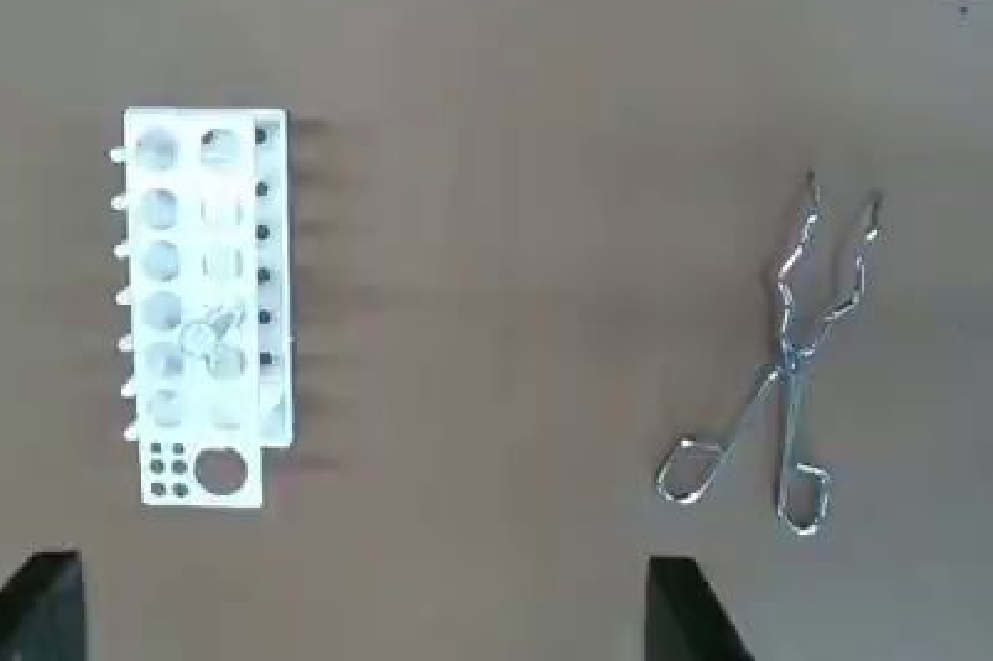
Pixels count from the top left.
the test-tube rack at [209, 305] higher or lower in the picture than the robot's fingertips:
Higher.
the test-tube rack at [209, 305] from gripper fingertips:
39cm.
